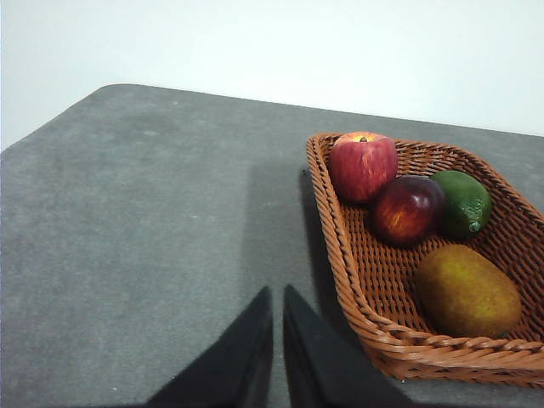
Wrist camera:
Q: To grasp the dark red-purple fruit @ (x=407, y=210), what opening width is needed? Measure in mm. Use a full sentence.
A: The true width of the dark red-purple fruit @ (x=407, y=210) is 67 mm.
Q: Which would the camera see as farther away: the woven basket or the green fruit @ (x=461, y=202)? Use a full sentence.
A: Between the woven basket and the green fruit @ (x=461, y=202), the object deeper in the scene is the green fruit.
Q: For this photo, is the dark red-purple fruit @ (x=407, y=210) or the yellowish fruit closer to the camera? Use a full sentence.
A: When the dark red-purple fruit @ (x=407, y=210) and the yellowish fruit are compared by distance to the camera, the closer is the yellowish fruit.
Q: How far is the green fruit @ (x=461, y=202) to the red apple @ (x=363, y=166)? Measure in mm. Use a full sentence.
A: The green fruit @ (x=461, y=202) and the red apple sit about 93 mm from each other.
